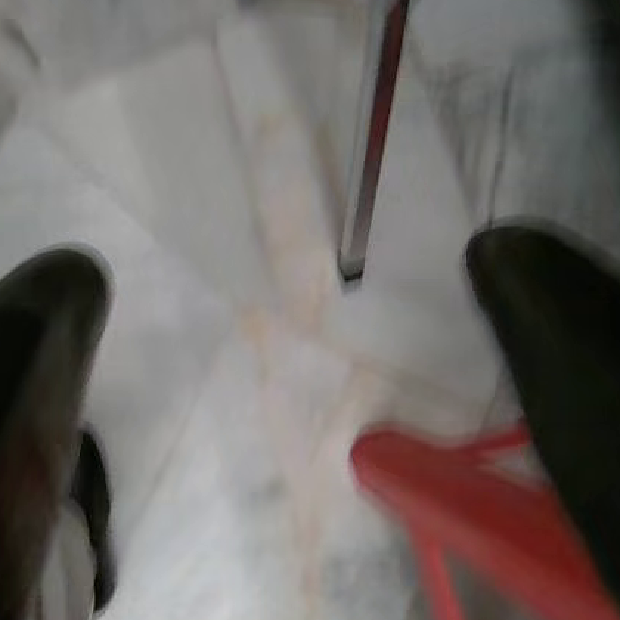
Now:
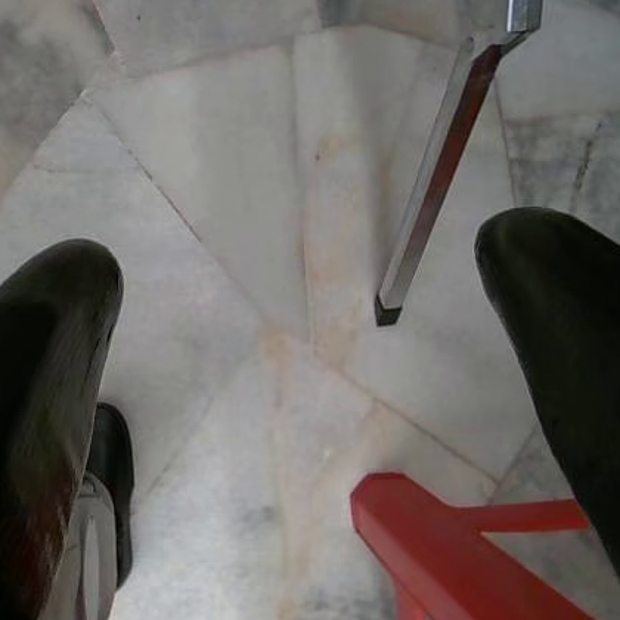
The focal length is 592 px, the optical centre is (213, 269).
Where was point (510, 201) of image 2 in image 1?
[445, 148]
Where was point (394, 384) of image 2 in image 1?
[370, 341]
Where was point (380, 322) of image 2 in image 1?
[345, 284]
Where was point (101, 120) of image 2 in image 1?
[41, 134]
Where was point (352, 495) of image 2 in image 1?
[350, 454]
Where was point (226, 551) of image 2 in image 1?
[238, 534]
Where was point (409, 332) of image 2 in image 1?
[375, 289]
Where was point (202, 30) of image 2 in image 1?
[125, 31]
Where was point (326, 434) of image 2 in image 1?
[315, 401]
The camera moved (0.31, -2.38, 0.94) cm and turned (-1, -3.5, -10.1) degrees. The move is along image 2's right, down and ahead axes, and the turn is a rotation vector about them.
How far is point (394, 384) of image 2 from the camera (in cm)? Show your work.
In image 1: (370, 341)
Lens distortion: small
With the camera's turn undone = (370, 341) rotated by (1, 3.5, 10.1) degrees = (394, 362)
Disparity in y = 362 − 384 = -22 px
Pixels from centre = 362 − 269 = 93 px
Depth = (focal length × move down − pixels from centre × move ahead) / disparity = (592 × (-2.38) − 93 × 0.94) / (-22) = (-1408.96 − 87.42) / (-22) = -1496.38 / (-22) = 68.0 cm
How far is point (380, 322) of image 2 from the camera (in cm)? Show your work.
In image 1: (345, 284)
Lens distortion: small
With the camera's turn undone = (345, 284) rotated by (1, 3.5, 10.1) degrees = (379, 300)
Disparity in y = 300 − 322 = -22 px
Pixels from centre = 300 − 269 = 31 px
Depth = (focal length × move down − pixels from centre × move ahead) / disparity = (592 × (-2.38) − 31 × 0.94) / (-22) = (-1408.96 − 29.14) / (-22) = -1438.1 / (-22) = 65.4 cm
